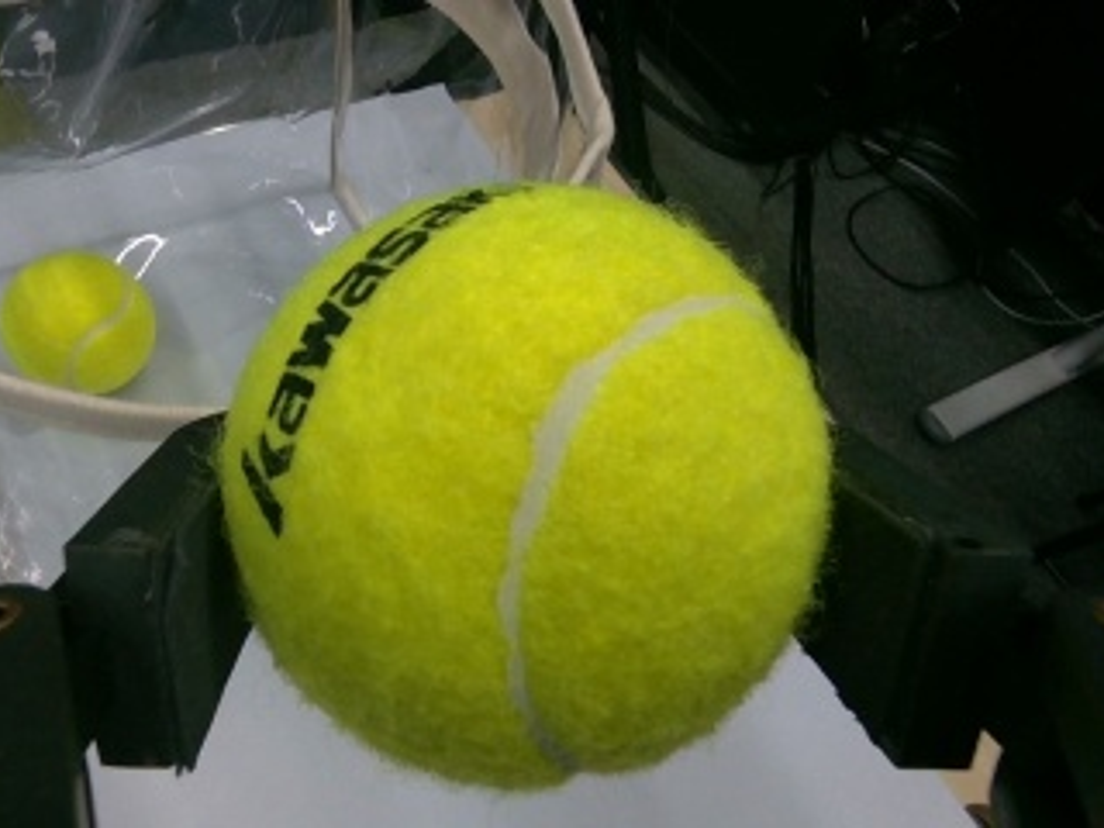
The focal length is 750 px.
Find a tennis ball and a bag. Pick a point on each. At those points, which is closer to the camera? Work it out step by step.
Tennis ball: at (522, 457), depth ≈ 6.2 cm
Bag: at (301, 105), depth ≈ 45.4 cm
Comparison: 6.2 < 45.4
Closer: tennis ball
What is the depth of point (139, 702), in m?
0.069
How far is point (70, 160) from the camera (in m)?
0.410
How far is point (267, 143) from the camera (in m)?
0.455
